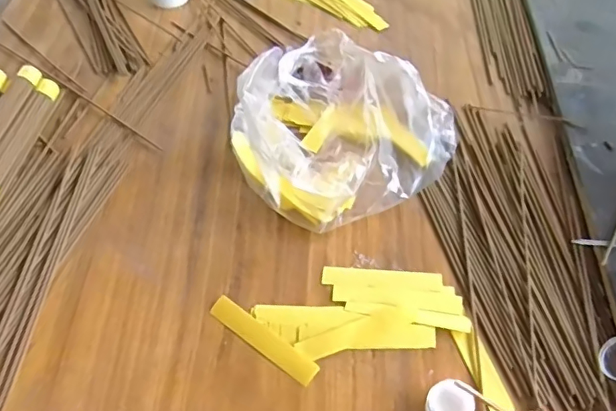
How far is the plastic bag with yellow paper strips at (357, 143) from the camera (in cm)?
55.1
